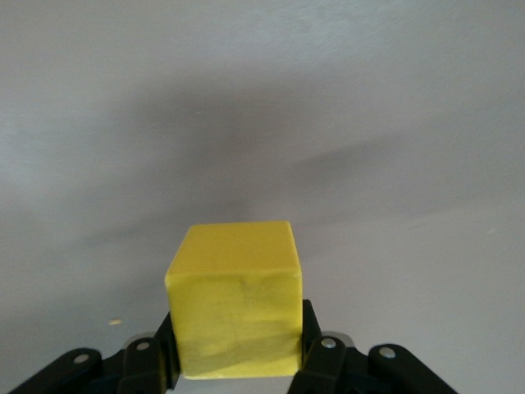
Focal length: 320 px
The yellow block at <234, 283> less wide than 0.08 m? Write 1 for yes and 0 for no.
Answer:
1
